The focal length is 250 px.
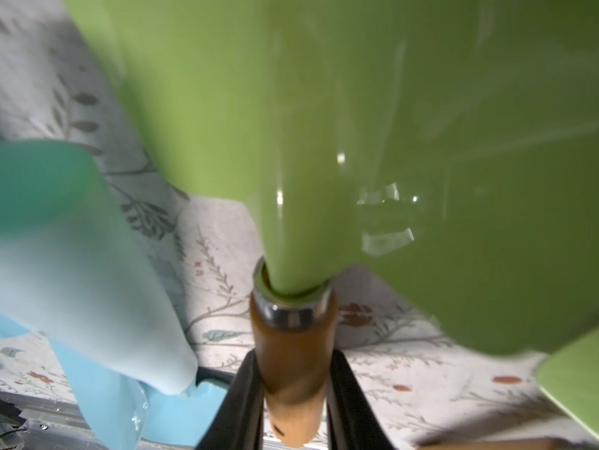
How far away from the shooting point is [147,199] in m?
0.064

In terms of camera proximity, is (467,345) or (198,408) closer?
(467,345)

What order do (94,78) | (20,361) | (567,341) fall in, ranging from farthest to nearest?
(20,361), (567,341), (94,78)

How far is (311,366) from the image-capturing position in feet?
0.223

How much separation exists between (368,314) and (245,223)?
4.6 centimetres

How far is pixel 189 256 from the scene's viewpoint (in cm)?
7.5

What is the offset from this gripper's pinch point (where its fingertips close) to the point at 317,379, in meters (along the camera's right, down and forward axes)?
(0.005, -0.008, -0.022)

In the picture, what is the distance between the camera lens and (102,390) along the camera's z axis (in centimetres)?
12.3

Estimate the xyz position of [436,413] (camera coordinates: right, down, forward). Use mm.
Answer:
(60, 77, 112)

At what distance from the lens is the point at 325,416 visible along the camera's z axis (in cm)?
6.5

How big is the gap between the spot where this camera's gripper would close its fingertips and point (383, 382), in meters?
0.036

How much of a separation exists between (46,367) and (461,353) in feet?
0.788

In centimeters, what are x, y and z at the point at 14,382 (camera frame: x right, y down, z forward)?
(-23.0, 11.8, 20.3)

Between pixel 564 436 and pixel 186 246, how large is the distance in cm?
16.1

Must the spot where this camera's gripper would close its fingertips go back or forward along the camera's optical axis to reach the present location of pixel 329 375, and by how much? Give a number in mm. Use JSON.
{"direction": "back", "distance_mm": 17}

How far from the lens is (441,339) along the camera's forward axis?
0.080 metres

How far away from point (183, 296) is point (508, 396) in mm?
123

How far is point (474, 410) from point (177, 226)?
13.2cm

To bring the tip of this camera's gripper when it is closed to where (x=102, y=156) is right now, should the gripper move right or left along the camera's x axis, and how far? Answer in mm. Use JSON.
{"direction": "left", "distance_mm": 46}

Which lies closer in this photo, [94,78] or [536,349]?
[94,78]

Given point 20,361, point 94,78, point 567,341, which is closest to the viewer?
point 94,78

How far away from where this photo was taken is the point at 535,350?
0.075 meters

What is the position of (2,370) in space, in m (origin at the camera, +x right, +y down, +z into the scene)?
(-0.221, 0.101, 0.188)

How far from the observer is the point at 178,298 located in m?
0.090

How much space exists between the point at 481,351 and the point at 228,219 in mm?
86

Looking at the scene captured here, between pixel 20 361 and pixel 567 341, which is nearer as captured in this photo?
pixel 567 341

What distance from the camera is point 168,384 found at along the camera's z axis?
0.099 metres
